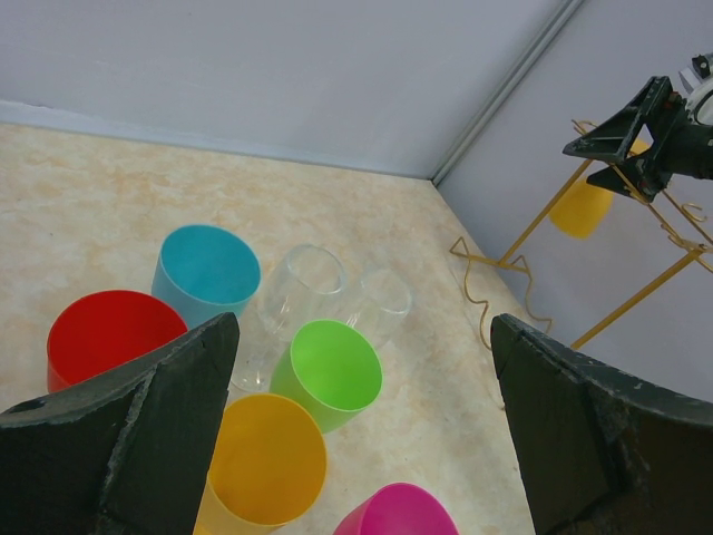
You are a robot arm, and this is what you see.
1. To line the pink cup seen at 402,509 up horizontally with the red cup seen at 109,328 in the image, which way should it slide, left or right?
left
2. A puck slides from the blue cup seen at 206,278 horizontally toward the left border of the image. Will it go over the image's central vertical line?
no
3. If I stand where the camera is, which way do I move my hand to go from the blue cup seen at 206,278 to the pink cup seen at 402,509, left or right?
right
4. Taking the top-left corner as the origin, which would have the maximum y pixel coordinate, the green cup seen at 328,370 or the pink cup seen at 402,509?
the pink cup
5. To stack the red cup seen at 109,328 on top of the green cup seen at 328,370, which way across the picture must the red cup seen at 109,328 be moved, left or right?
right
